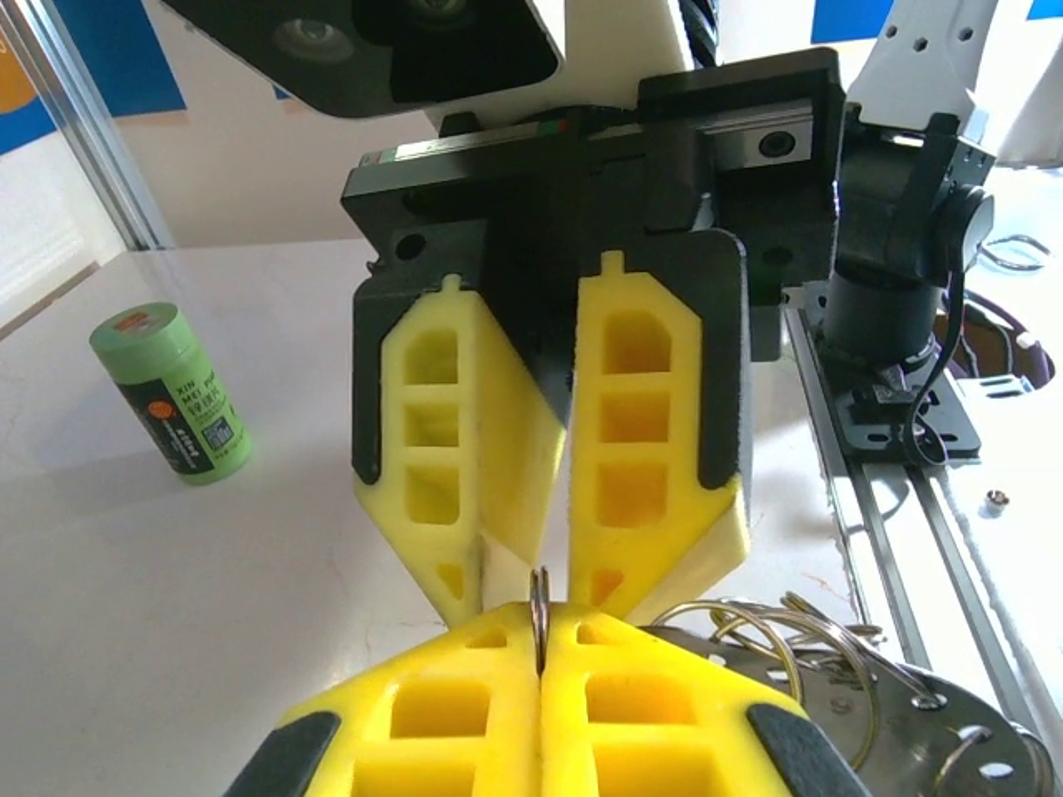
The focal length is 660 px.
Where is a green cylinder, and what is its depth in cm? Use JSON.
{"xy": [150, 349], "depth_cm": 35.5}
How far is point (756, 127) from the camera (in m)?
0.111
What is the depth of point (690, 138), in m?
0.107
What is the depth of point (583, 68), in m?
0.112
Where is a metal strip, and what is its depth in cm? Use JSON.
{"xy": [60, 90], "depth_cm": 69.8}
